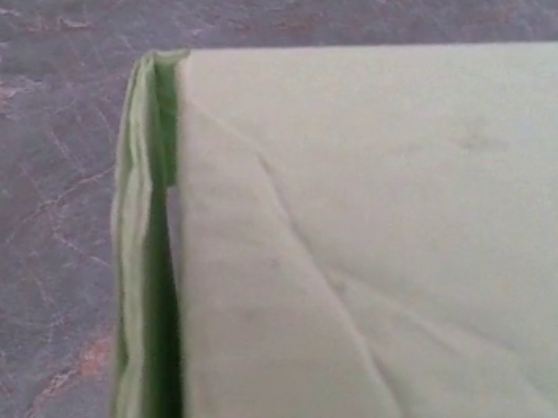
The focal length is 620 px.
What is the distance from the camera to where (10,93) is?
0.224 m

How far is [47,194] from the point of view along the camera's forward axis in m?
0.215

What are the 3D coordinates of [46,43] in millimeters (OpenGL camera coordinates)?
(-94, 67, -244)

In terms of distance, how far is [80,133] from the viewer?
23.4 cm

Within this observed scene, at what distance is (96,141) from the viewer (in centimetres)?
23.7

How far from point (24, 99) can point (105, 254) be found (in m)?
0.068

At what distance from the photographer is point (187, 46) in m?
0.290

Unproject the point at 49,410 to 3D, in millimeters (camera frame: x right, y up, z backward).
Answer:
(-72, -64, -183)

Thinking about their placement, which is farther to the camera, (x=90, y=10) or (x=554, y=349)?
(x=90, y=10)

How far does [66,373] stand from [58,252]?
0.140 feet

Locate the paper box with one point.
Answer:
[436, 277]

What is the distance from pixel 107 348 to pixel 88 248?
0.037 meters

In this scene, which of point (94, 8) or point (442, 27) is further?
point (442, 27)

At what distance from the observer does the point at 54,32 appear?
248 millimetres

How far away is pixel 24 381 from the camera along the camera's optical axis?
0.597 feet

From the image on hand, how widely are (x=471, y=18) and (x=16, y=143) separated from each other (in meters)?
0.356

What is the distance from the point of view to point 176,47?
0.285 m

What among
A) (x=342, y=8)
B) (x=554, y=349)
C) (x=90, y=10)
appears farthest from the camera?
(x=342, y=8)
